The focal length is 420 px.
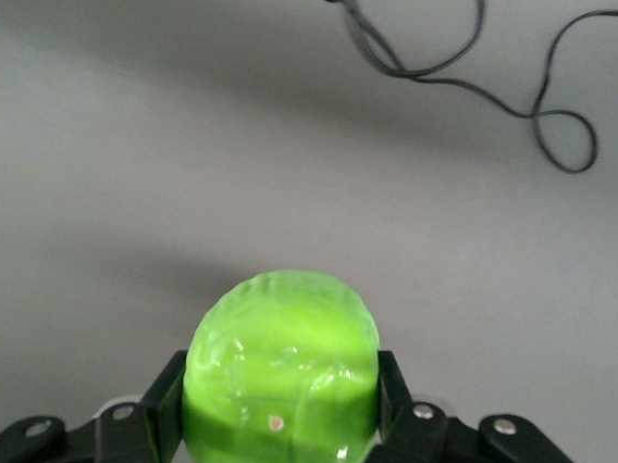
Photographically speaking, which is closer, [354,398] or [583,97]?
[354,398]

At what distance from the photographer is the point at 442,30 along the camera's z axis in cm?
40.9

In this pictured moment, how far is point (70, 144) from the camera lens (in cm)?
43.2

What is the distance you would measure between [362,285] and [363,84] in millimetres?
201

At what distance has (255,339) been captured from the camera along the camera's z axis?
11.5cm

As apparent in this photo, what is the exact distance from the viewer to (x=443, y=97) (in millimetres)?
413

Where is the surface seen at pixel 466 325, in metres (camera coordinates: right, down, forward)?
(0.159, 0.095, 0.427)

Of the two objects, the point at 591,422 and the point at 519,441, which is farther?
the point at 591,422

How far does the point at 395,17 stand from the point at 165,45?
232mm

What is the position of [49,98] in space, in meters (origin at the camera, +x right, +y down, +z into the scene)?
(-0.271, -0.139, 0.430)

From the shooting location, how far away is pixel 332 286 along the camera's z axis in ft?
0.449

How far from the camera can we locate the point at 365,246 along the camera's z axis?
0.425m

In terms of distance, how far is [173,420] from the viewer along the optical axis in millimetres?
131

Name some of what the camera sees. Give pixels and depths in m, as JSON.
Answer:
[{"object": "apple", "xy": [280, 357], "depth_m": 0.112}]

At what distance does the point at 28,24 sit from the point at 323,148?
33.2 centimetres

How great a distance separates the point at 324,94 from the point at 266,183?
106mm

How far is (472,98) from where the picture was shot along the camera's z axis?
412mm

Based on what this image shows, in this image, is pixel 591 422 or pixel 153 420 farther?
pixel 591 422
